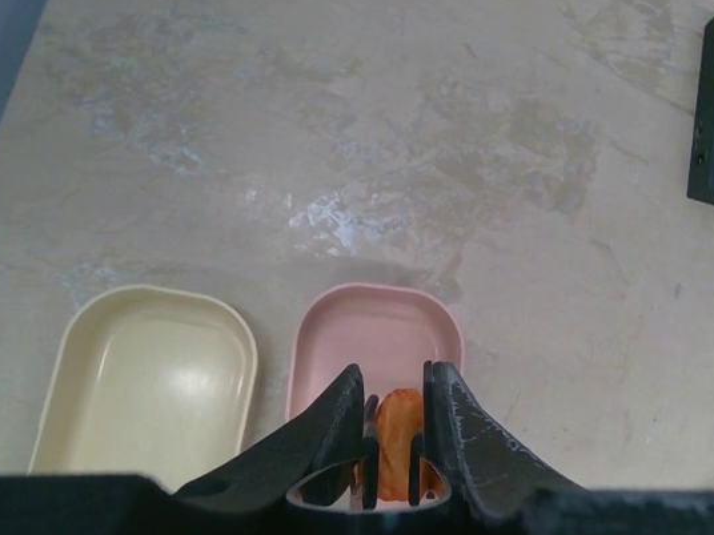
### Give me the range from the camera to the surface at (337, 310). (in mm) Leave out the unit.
376

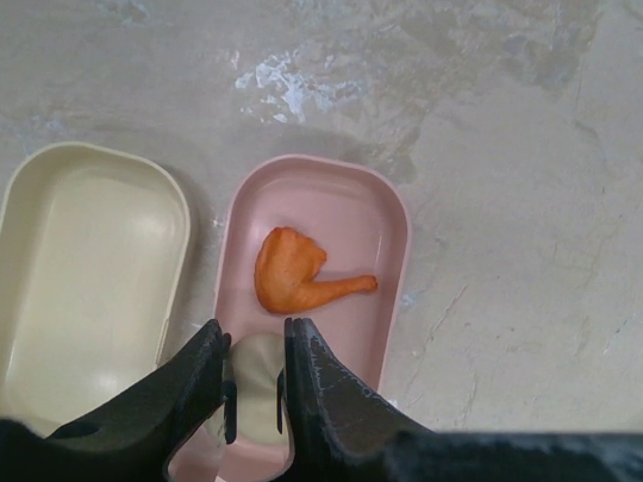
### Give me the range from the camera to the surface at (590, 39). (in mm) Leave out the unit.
333

